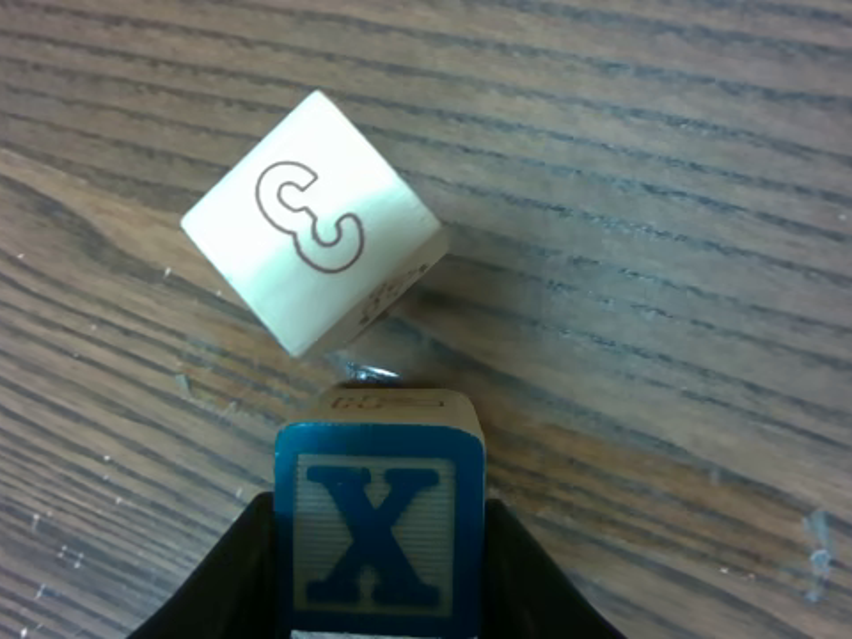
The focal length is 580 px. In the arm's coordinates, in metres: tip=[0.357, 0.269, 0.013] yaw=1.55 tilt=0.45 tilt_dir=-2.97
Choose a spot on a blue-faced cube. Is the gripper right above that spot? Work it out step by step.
Blue-faced cube: pixel (380, 455)
Where the gripper would land: (396, 528)
Offset right in the image ~ 0.000 m
Offset up in the image ~ 0.015 m
Image right, in the arm's axes = (cos(yaw), sin(yaw)) = (cos(1.55), sin(1.55)) = (0.021, 1.000)
Image up, in the arm's axes = (-sin(yaw), cos(yaw)) = (-1.000, 0.021)
Move = offset right * image right + offset up * image up = 0.000 * (0.021, 1.000) + 0.015 * (-1.000, 0.021) = (-0.015, 0.000) m
New position = tip + move = (0.357, 0.269) + (-0.015, 0.000) = (0.342, 0.269) m
Length of the move = sqrt((-0.015)**2 + 0.000**2) = 0.015 m
Lined up (within 0.02 m)? 0.015 < 0.02, so yes
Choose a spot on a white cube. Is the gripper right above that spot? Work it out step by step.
White cube: pixel (318, 233)
Where the gripper would land: (396, 528)
Offset right in the image ~ -0.011 m
Offset up in the image ~ 0.048 m
Image right, in the arm's axes = (cos(yaw), sin(yaw)) = (cos(1.55), sin(1.55)) = (0.021, 1.000)
Image up, in the arm's axes = (-sin(yaw), cos(yaw)) = (-1.000, 0.021)
Move = offset right * image right + offset up * image up = -0.011 * (0.021, 1.000) + 0.048 * (-1.000, 0.021) = (-0.048, -0.010) m
New position = tip + move = (0.357, 0.269) + (-0.048, -0.010) = (0.309, 0.259) m
Length of the move = sqrt((-0.048)**2 + (-0.010)**2) = 0.049 m
Lined up (within 0.02 m)? 0.049 >= 0.02, so no
